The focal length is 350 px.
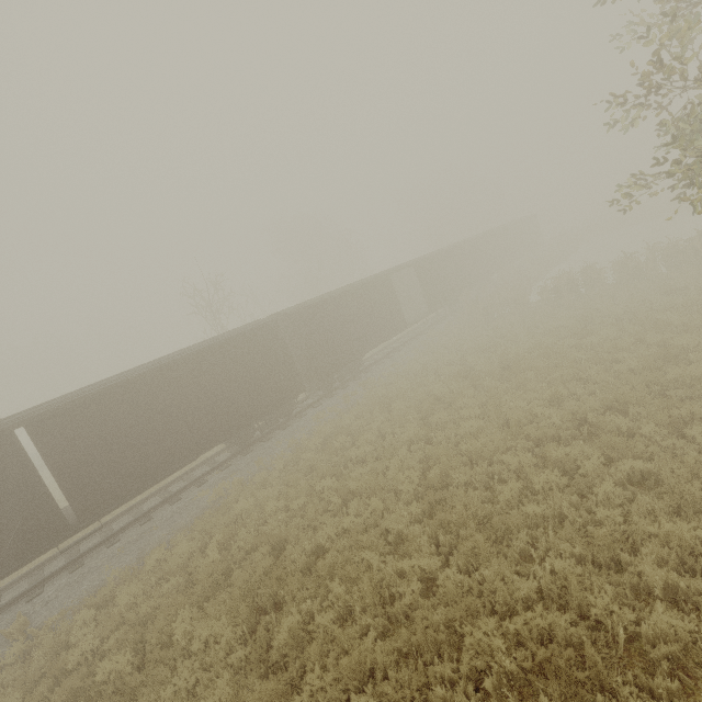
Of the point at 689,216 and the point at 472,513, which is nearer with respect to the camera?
the point at 472,513

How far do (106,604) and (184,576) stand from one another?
2356 millimetres

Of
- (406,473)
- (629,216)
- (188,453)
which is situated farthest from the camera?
(629,216)

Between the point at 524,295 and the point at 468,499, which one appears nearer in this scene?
the point at 468,499

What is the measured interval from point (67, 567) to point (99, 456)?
3529 millimetres

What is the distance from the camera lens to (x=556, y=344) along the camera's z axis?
14.6 metres

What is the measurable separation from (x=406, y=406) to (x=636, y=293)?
475 inches

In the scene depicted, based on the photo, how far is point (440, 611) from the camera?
5660 mm

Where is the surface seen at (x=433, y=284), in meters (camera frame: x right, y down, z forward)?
(5.89, -4.72, 24.95)

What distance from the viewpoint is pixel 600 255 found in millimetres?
33594

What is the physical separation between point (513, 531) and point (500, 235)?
1303 inches

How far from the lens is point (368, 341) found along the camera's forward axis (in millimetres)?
19781

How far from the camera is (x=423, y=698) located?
4656mm

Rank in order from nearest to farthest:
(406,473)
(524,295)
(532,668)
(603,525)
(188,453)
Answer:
(532,668) → (603,525) → (406,473) → (188,453) → (524,295)

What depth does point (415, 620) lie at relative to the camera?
5246 mm

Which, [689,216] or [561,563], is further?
[689,216]

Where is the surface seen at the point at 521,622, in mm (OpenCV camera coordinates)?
(2321, 3695, 4777)

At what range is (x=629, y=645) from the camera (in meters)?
4.56

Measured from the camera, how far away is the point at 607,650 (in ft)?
13.9

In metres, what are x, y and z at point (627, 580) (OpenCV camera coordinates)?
(4.00, 3.32, 5.07)

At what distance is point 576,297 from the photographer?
68.3 ft
